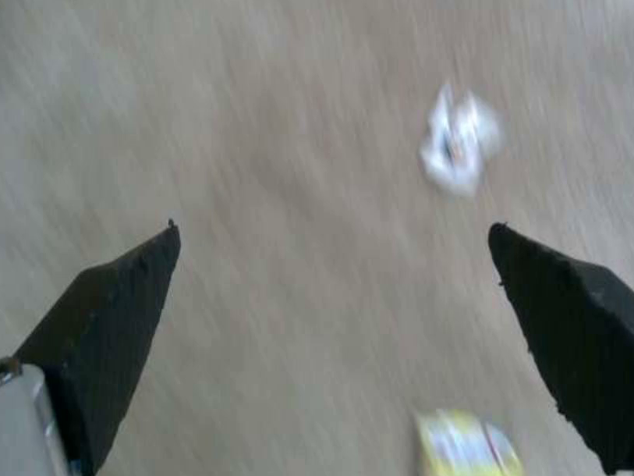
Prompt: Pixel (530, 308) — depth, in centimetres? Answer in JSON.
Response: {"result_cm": 10.3}

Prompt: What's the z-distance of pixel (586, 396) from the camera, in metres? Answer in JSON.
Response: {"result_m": 0.085}

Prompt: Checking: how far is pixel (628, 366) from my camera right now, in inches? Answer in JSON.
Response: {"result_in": 3.0}

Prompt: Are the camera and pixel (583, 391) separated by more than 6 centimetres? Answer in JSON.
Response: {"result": true}

